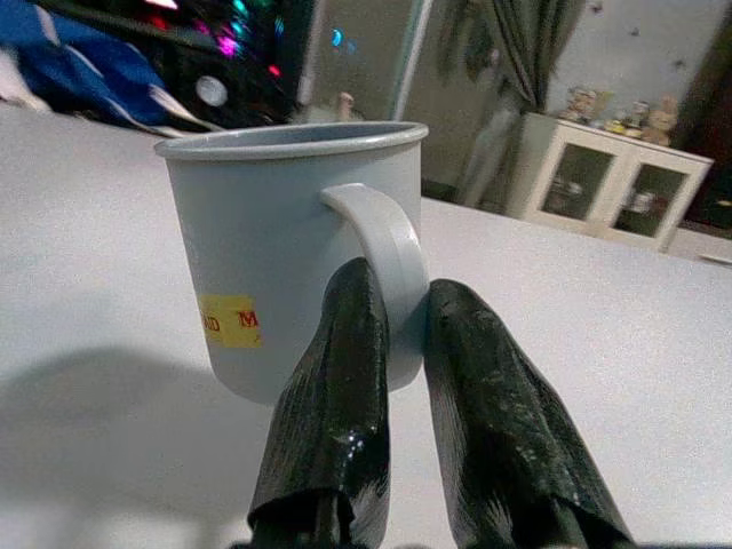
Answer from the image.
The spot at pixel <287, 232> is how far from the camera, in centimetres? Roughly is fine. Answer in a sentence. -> From where the picture was taken, the spot at pixel <287, 232> is about 12 cm away.
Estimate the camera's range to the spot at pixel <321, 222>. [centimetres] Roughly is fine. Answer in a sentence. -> The depth of the spot at pixel <321, 222> is 12 cm.
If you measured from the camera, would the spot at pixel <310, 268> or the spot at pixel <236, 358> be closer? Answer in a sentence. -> Between the spot at pixel <310, 268> and the spot at pixel <236, 358>, the one closer to the camera is the spot at pixel <310, 268>.
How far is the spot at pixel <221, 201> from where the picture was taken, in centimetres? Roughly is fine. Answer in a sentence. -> The spot at pixel <221, 201> sits 12 cm from the camera.
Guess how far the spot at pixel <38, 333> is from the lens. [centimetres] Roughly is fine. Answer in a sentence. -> The spot at pixel <38, 333> has a depth from the camera of 21 cm.
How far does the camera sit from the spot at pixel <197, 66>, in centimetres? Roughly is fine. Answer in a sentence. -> The distance from the camera to the spot at pixel <197, 66> is 88 cm.
